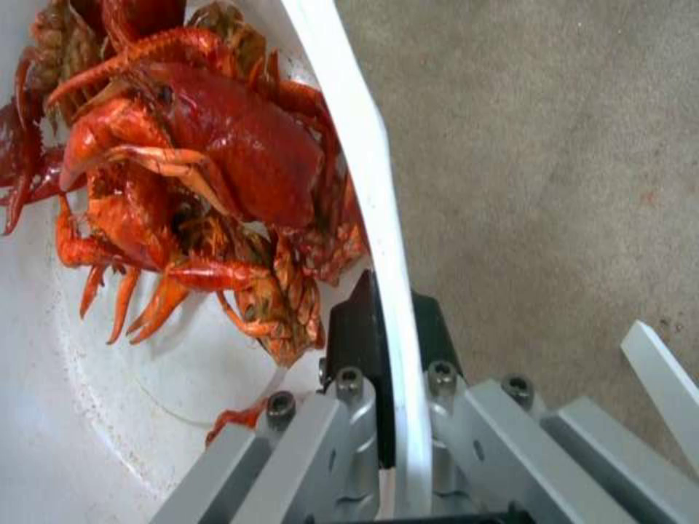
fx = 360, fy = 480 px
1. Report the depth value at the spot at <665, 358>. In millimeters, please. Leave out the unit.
537
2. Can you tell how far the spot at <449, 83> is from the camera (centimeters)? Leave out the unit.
63.7
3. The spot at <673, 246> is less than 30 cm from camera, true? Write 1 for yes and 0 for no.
0
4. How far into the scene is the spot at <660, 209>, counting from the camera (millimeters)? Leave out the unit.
583
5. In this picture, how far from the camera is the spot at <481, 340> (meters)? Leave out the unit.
0.687
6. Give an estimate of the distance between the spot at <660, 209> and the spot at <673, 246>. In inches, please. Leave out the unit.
2.0
